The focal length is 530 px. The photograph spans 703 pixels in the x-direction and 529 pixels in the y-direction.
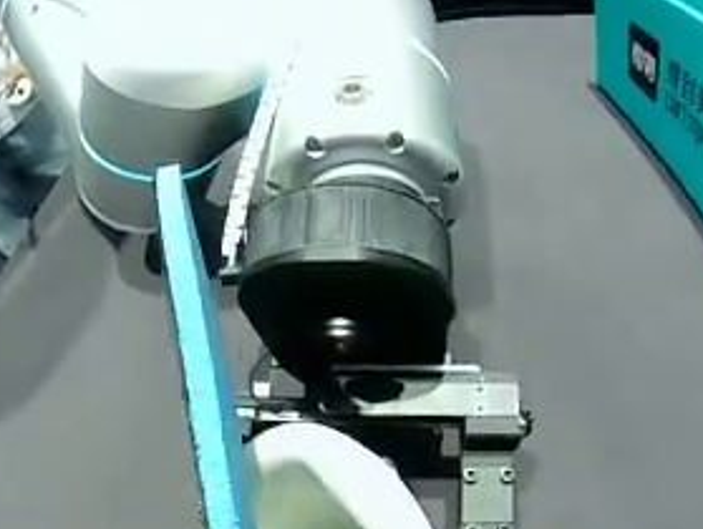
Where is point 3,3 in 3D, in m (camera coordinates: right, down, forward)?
(-0.264, -0.235, 0.336)

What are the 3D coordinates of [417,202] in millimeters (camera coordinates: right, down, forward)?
(20, -19, 163)

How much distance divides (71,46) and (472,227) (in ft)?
1.003

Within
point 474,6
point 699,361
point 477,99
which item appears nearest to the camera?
point 699,361

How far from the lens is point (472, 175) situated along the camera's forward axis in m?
0.415

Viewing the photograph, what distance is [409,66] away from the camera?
0.251 meters

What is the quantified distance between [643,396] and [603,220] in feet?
0.477

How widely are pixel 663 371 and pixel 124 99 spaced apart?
319 mm

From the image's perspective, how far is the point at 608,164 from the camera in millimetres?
401

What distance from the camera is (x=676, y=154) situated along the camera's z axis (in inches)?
14.37

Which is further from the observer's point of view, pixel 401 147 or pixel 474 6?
pixel 474 6

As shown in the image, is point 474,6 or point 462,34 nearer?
point 462,34

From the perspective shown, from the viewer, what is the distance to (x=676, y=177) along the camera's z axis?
373 mm

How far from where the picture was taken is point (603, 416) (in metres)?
0.244

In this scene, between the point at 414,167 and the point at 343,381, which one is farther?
the point at 414,167

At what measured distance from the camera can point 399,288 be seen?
154 mm

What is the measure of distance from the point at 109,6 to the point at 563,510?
340 mm

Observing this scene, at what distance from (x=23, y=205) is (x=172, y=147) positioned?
108.1cm

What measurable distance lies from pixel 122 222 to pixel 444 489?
0.265 meters

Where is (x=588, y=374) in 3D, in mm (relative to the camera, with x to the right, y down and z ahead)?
(129, 52, 264)

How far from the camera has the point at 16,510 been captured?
0.250 meters

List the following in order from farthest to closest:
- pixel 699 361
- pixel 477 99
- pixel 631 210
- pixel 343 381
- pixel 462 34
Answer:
pixel 462 34
pixel 477 99
pixel 631 210
pixel 699 361
pixel 343 381

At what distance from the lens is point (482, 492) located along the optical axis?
177 millimetres
